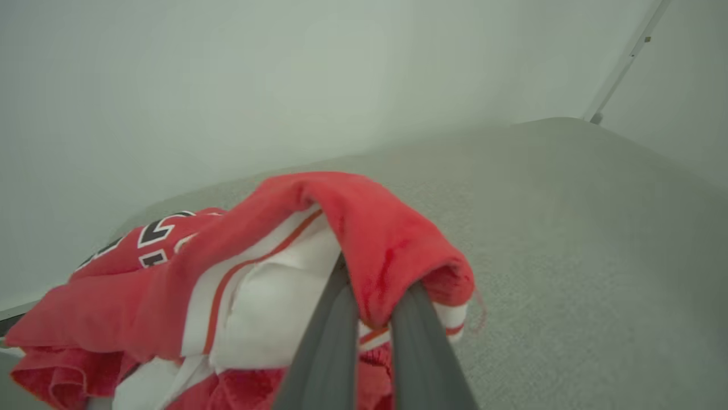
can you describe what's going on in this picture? a crumpled red and white piece of clothing, with some black and white lettering on it, is bunched up on a grey surface. two blurry grey gripper fingers reach in from the bottom and meet the fabric. the background is a plain pale wall with a thin light strip at the upper right.
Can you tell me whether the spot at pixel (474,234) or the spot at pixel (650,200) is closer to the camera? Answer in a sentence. The nearer one is the spot at pixel (474,234).
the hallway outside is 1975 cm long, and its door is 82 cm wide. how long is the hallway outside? 1975 cm
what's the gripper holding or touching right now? the red and white fabric
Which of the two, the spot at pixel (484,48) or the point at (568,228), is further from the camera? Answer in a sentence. The spot at pixel (484,48), it's more distant.
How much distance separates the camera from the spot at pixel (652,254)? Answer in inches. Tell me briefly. 12.3 in or so.
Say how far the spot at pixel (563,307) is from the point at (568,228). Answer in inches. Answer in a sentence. That's roughly 4.6 in.
